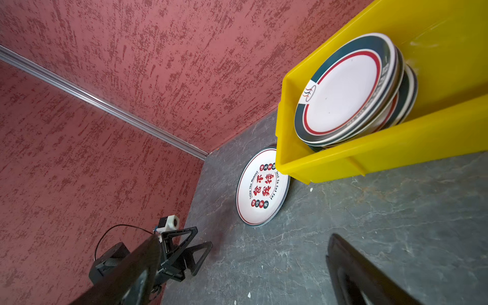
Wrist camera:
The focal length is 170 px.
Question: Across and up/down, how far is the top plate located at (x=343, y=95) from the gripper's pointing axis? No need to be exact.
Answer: Move the gripper 0.18 m right and 0.03 m up.

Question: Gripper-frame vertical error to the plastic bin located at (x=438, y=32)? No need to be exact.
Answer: Shift 0.12 m up.

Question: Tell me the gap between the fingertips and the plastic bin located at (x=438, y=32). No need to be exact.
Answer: 0.42 m from the fingertips.

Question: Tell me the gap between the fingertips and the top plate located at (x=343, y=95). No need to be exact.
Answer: 0.29 m from the fingertips.

